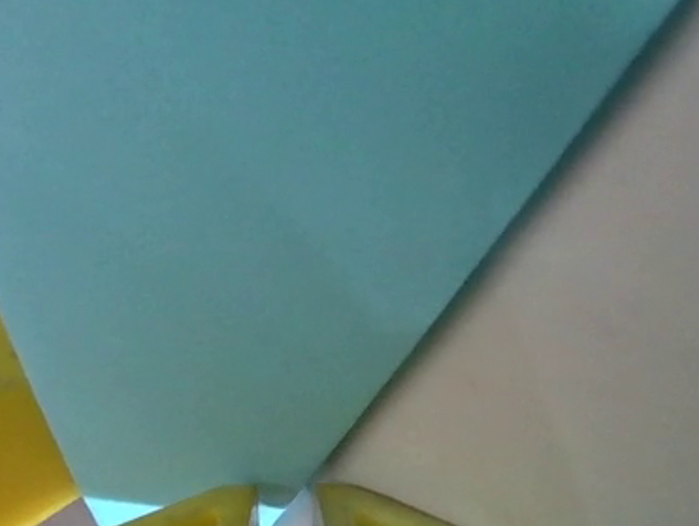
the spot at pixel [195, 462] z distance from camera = 9.0 cm.
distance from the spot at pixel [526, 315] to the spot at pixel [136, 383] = 4.3 cm.
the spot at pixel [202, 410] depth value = 8.3 cm.
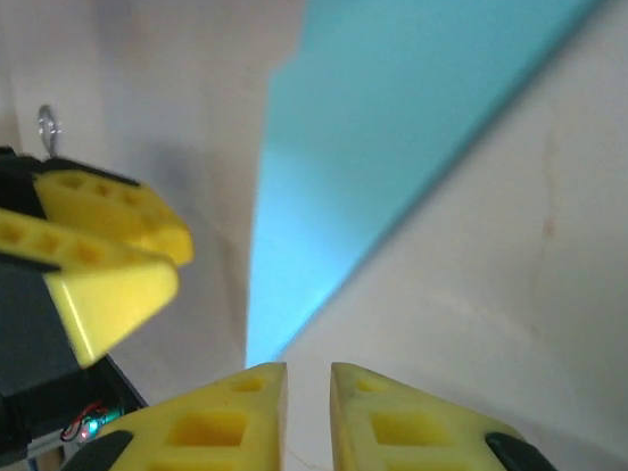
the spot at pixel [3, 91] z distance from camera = 58.5 cm.
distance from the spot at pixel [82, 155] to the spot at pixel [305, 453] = 30.1 cm.
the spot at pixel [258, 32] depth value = 15.5 cm.
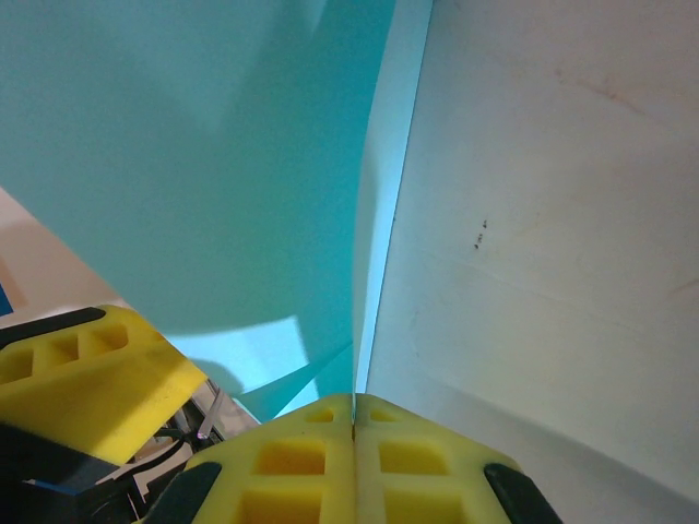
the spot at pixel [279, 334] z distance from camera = 11.0 cm.
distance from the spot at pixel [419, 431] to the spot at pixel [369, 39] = 6.9 cm.
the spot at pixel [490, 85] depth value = 7.2 cm.
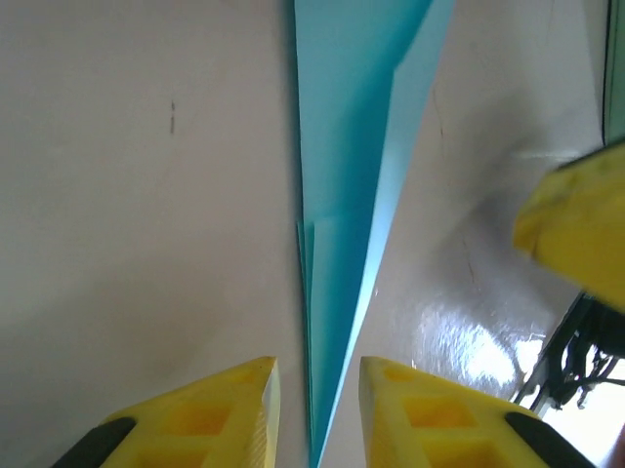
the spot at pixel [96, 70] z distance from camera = 8.0 cm.
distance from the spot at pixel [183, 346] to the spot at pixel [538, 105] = 24.0 cm.
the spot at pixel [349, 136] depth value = 12.6 cm.
